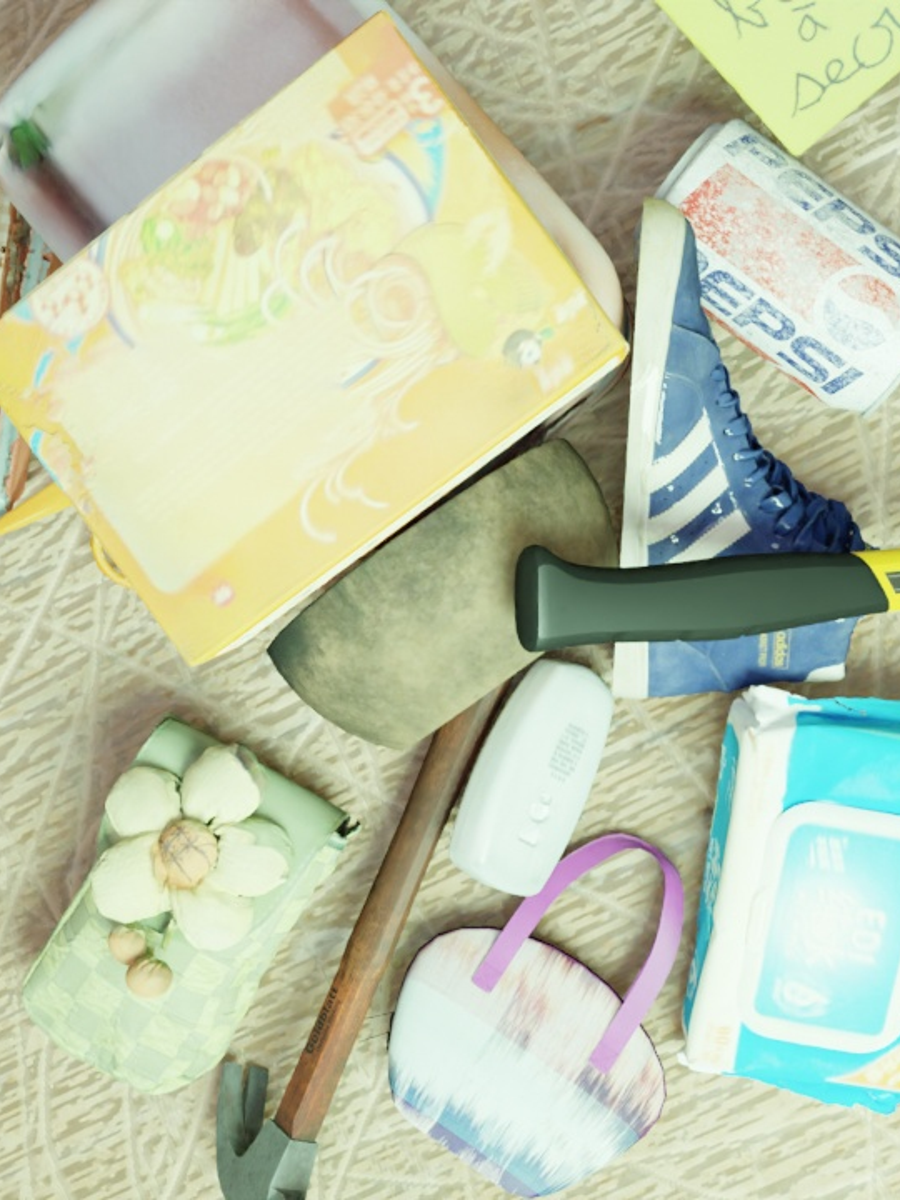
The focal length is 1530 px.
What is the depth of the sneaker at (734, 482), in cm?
68.0
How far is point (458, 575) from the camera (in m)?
0.63
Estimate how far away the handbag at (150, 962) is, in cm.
73.4
